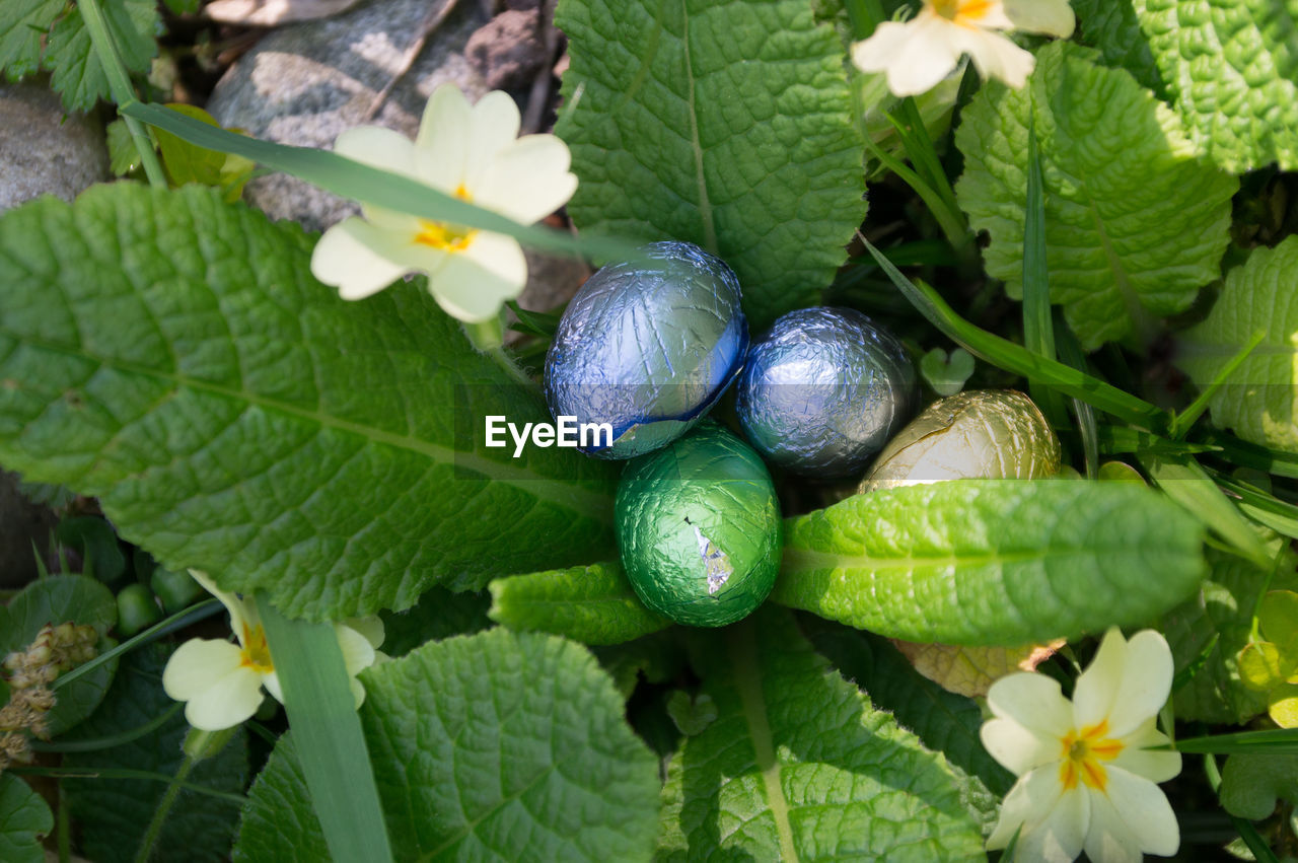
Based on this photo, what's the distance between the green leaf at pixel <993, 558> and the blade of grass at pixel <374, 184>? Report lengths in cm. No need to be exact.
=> 10
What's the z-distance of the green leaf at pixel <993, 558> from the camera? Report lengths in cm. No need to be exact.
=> 17
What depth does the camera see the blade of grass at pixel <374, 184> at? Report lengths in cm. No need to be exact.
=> 17
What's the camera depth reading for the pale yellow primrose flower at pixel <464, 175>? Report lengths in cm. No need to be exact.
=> 18
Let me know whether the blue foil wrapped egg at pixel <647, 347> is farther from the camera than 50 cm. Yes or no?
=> No.
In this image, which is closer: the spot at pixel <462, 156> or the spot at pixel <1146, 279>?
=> spot at pixel <462, 156>
